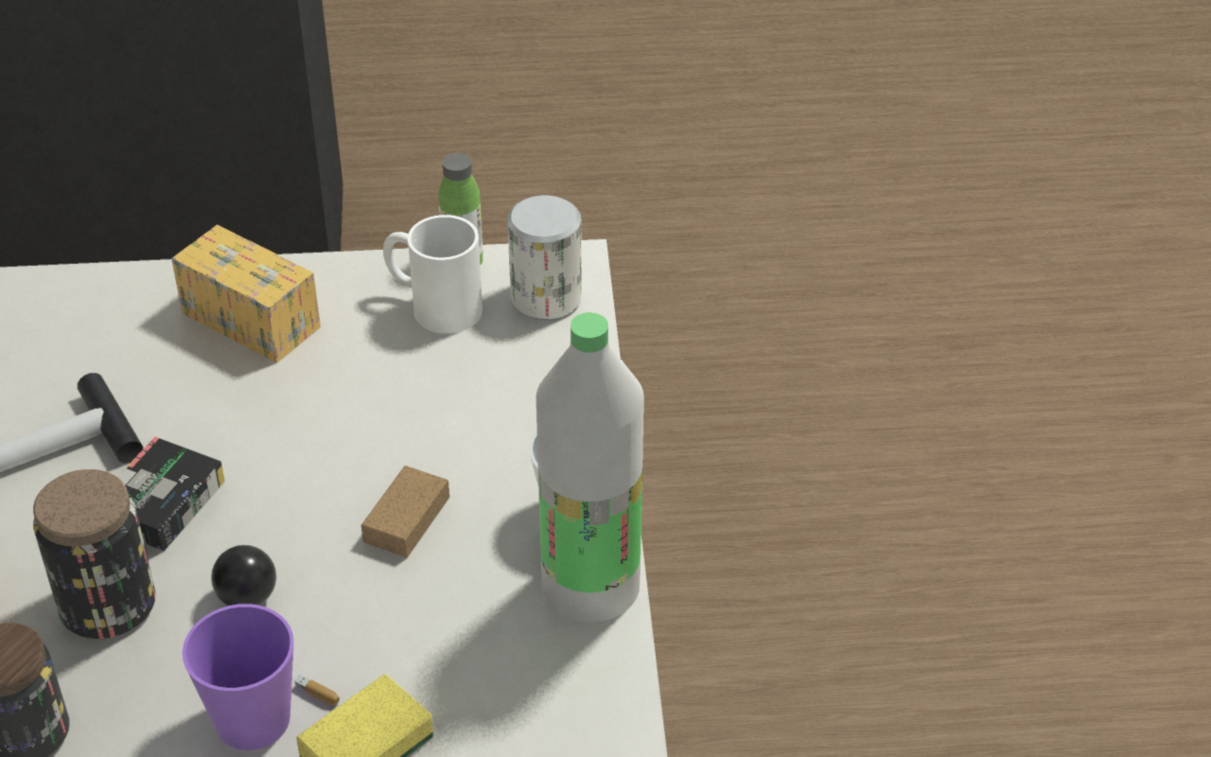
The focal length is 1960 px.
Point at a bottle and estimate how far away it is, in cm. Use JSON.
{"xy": [589, 477], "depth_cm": 159.4}
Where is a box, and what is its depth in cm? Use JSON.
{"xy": [247, 292], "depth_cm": 192.7}
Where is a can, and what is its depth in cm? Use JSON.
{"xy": [545, 256], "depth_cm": 194.8}
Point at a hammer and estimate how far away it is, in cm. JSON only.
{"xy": [78, 429], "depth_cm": 186.4}
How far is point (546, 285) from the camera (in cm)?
197.4
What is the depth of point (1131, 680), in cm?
283.1
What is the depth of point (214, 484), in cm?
182.6
